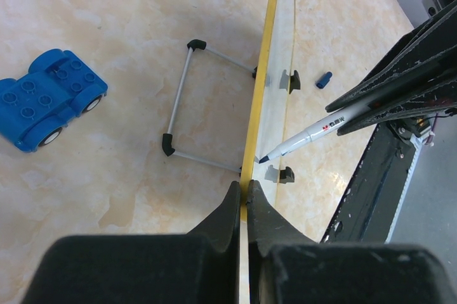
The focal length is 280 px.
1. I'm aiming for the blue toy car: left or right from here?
left
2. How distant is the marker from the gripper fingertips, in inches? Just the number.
2.8
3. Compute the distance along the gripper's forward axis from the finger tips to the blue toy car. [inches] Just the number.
3.6
